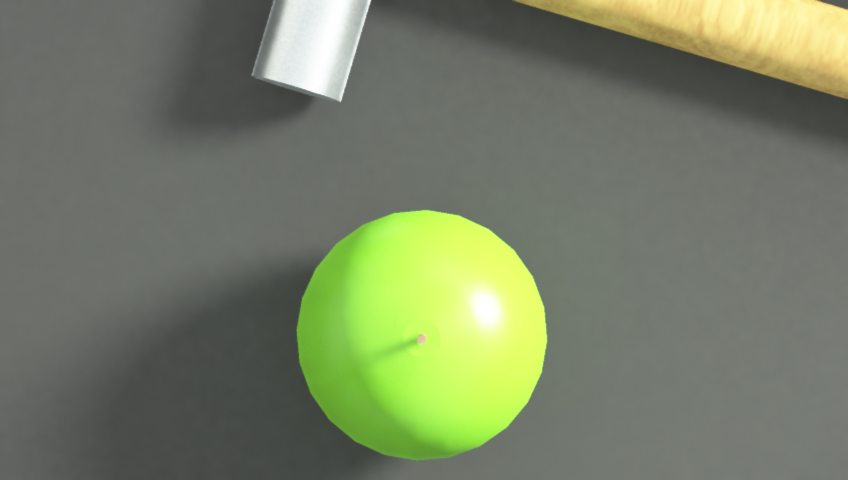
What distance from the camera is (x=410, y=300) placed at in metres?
0.709

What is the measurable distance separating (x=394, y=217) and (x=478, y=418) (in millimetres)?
61

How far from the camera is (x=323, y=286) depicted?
72.3 centimetres

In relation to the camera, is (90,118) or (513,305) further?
(90,118)

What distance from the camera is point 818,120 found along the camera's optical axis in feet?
2.537

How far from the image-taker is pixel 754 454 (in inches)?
30.41

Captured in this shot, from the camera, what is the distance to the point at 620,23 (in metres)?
0.754

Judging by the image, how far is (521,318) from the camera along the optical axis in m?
0.719

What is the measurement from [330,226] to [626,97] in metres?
0.096

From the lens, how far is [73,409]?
30.40 inches

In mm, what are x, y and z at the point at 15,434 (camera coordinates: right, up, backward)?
(-121, -57, -772)

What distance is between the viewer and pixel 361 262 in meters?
0.717

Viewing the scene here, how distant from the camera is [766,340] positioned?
2.535 ft

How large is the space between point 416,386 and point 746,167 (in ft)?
0.432

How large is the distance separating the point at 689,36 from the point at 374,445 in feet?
0.488

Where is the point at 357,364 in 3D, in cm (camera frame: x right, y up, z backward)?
(-1.8, -3.4, -71.2)

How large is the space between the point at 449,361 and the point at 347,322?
30mm

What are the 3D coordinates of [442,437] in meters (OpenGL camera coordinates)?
(0.005, -0.054, -0.719)

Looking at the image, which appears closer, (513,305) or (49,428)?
(513,305)

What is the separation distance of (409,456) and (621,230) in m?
0.098
